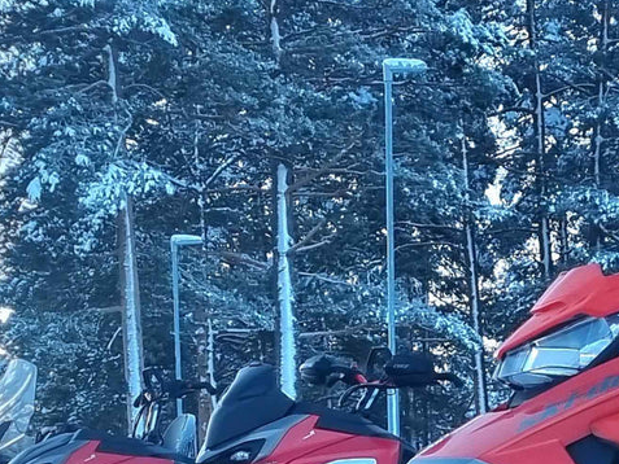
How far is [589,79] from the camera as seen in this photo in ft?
67.0

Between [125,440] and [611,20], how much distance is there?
16.2 meters

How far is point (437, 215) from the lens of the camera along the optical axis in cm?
2147

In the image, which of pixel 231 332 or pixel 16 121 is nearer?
pixel 231 332

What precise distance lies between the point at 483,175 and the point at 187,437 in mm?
15557

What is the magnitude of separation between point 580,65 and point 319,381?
15.5m

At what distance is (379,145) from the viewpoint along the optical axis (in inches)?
839

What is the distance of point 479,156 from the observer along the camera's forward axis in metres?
22.9

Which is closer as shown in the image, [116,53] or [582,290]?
[582,290]

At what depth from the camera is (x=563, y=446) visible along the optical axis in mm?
2465

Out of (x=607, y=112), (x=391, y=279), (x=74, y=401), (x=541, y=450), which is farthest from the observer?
(x=74, y=401)

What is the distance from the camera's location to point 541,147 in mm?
20804

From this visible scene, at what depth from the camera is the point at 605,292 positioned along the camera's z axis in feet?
9.12

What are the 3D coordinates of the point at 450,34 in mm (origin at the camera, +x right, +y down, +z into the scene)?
(2445, -3400, 20230)

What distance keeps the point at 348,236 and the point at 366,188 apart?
4.58 ft

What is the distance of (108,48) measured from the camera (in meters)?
20.4

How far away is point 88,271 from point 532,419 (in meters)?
20.2

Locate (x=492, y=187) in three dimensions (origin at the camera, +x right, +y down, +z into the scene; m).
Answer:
(3.63, -0.91, 23.09)

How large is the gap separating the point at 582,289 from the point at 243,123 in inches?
701

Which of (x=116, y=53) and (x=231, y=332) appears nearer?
(x=231, y=332)

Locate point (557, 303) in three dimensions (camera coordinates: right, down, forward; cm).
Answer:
(61, 17, 281)

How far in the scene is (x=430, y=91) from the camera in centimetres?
2167

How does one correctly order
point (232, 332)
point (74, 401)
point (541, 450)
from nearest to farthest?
point (541, 450) → point (232, 332) → point (74, 401)
